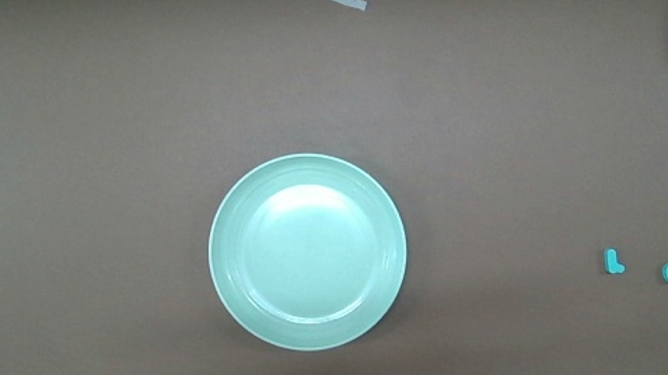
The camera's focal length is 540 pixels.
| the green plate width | 20 centimeters |
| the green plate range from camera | 56 centimeters |
